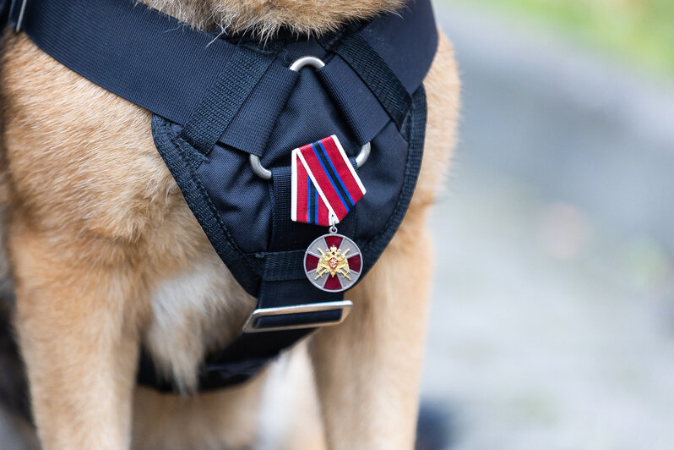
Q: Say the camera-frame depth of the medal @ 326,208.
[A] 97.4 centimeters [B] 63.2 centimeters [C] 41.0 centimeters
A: [B]
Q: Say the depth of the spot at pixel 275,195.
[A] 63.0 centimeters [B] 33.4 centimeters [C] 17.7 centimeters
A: [A]
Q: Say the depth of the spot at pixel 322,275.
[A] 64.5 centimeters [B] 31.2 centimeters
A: [A]
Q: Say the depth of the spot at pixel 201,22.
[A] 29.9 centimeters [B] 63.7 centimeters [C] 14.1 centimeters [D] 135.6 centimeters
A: [B]
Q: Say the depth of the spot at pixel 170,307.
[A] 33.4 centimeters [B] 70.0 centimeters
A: [B]
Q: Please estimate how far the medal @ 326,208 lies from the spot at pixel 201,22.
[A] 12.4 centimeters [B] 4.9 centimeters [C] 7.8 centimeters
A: [A]
